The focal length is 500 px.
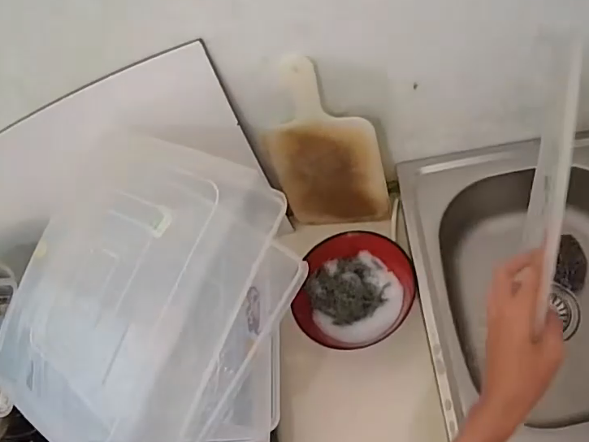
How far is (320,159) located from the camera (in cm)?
73.2

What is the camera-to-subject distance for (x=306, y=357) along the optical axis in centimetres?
73.1

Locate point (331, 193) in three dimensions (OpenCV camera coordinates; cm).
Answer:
(5.7, -4.2, 77.8)

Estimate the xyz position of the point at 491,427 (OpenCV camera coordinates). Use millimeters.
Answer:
(144, 158, 335)

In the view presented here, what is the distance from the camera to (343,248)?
2.459ft

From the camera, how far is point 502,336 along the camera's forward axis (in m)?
0.360

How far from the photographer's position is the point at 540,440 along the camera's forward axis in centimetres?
61.0

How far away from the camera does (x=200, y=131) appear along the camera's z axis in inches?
26.95

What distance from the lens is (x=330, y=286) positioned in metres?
0.744

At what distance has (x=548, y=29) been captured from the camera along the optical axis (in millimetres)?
593

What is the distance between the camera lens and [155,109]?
2.292 feet
